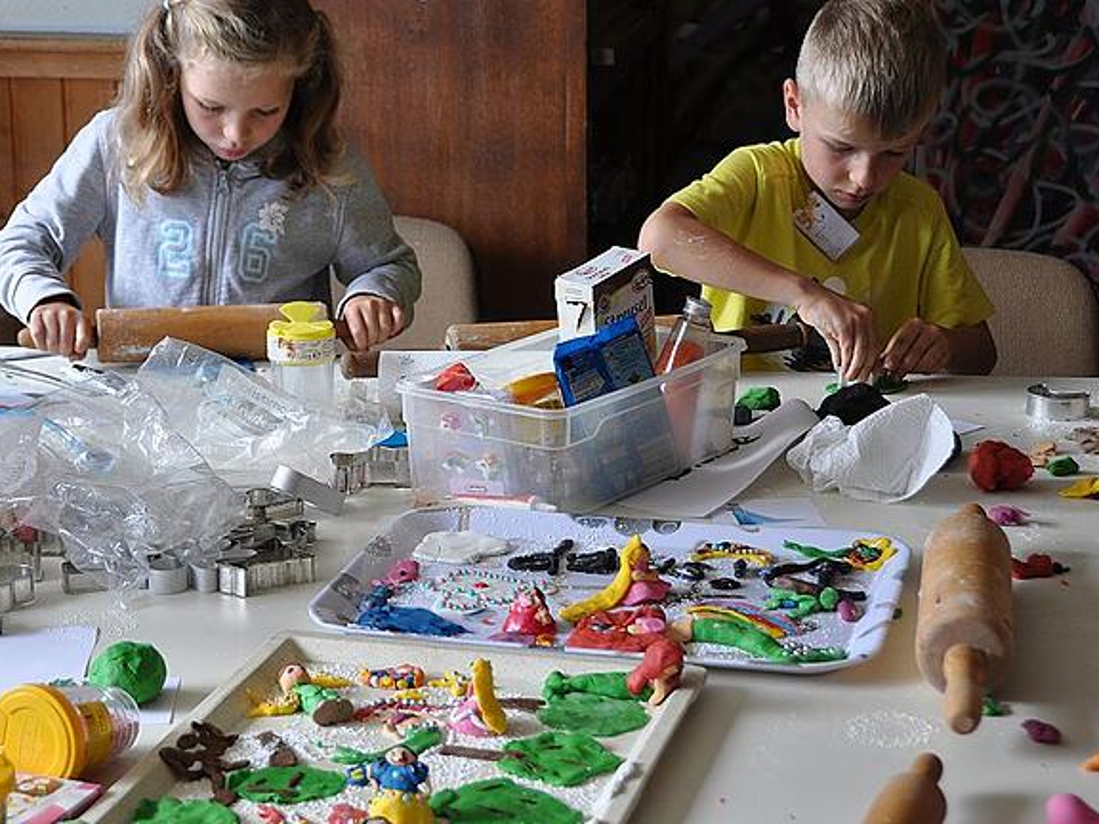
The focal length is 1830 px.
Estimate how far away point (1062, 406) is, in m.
1.907
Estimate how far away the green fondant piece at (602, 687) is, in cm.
126.6
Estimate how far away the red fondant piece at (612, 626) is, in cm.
135.4
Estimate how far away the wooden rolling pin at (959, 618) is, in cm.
123.6
